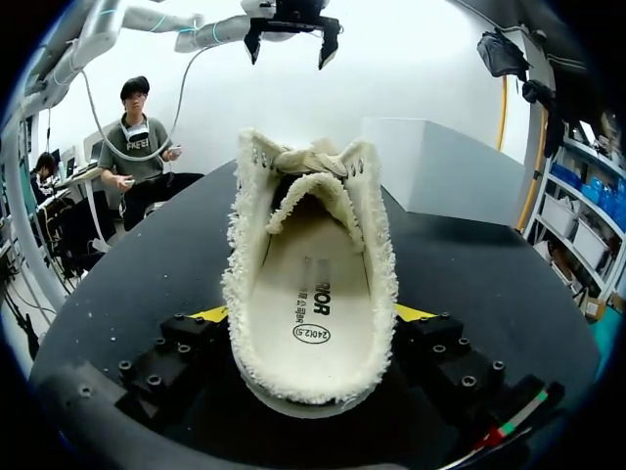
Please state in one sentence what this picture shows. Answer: The picture shows a cream, fleece-trimmed shoe on a dark table, positioned between the jaws of a gripper, with a seated person and shelving in the background.
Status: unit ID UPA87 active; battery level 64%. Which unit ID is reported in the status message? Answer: The unit ID is UPA87.
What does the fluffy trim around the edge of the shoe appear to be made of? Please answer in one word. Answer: Fleece
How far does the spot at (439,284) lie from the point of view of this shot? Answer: 155 mm or so.
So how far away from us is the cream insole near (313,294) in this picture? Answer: It's 109 mm away.
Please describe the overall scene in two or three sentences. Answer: A cream shoe with fluffy edging rests on a dark tabletop between black gripper parts with yellow tips. Another robotic arm with a black gripper hangs above, and a person in a dark greenish-grey shirt sits to the left. A pale box-like block stands behind the shoe, and shelves holding bins and blue items are visible on the right.
